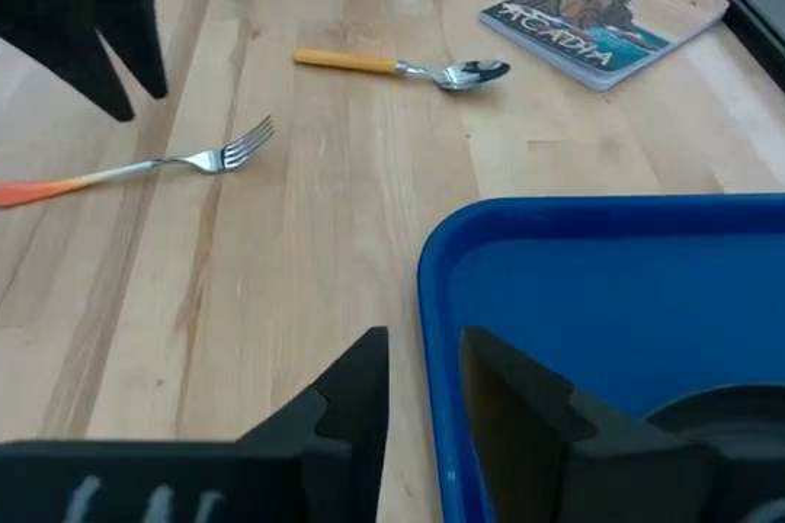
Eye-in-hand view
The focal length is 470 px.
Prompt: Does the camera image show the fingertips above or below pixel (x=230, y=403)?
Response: Above

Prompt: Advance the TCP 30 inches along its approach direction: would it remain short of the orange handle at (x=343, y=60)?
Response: No

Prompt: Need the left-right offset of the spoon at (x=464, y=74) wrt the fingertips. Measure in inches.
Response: Right: 2.5 inches

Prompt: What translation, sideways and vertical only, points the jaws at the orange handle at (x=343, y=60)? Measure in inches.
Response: Left: 1.6 inches, up: 3.1 inches

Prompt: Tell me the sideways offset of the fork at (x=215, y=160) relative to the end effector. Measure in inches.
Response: Left: 5.1 inches

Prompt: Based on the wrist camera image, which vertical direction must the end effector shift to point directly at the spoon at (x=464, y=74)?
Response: Up

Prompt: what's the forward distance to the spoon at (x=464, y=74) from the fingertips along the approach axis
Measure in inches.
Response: Approx. 13.2 inches

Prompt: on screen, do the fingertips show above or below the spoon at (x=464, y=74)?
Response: Below

